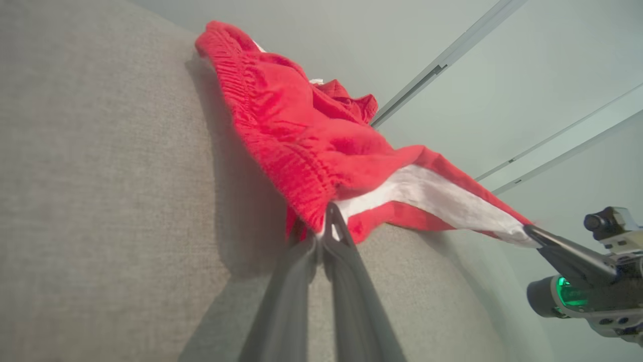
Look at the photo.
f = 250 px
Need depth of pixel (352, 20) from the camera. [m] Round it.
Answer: 0.50 m
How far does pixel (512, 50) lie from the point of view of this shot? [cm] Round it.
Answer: 66 cm
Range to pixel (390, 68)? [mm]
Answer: 631 mm
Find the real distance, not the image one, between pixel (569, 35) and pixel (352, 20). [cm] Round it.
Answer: 64 cm
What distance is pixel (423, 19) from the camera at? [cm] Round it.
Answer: 54 cm
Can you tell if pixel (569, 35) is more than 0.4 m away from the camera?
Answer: yes
